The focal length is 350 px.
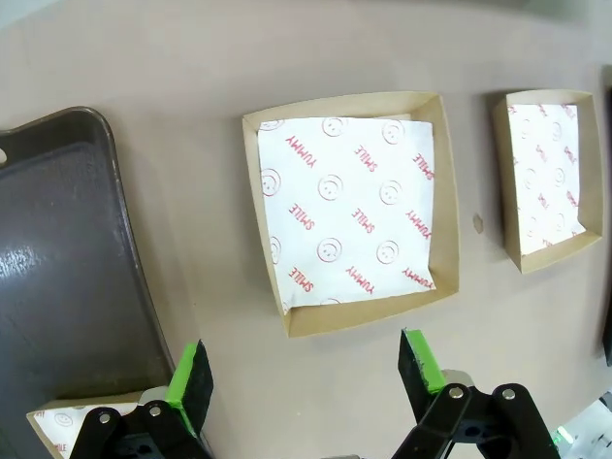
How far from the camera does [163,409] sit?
8.6 cm

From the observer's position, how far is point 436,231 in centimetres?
25.2

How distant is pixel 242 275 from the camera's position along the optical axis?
0.240m

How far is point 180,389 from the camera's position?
9.7 cm

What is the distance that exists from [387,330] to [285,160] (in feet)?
0.505

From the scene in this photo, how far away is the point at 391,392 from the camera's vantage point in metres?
0.282

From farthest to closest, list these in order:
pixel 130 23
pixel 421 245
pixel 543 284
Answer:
pixel 543 284, pixel 421 245, pixel 130 23

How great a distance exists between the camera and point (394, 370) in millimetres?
278

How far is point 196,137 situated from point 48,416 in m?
0.256

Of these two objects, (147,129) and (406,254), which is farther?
(406,254)

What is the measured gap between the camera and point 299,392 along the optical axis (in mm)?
266

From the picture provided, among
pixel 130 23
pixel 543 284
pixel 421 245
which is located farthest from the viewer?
pixel 543 284

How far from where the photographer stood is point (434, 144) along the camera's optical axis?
23.0cm

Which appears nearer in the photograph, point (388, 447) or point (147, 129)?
point (147, 129)

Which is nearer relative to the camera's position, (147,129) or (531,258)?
(147,129)

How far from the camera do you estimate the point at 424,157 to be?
0.239 metres

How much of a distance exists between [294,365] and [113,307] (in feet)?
0.473

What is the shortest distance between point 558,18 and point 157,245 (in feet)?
1.421

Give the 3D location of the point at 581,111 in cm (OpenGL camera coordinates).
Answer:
(27.2, 11.8, -25.5)

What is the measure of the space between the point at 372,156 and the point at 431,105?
0.055 meters

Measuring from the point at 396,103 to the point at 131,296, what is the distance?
0.227 meters

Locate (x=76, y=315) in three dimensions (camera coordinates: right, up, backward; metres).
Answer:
(-0.175, -0.065, -0.221)

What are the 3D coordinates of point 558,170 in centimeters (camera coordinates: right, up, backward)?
(24.2, 5.8, -27.3)
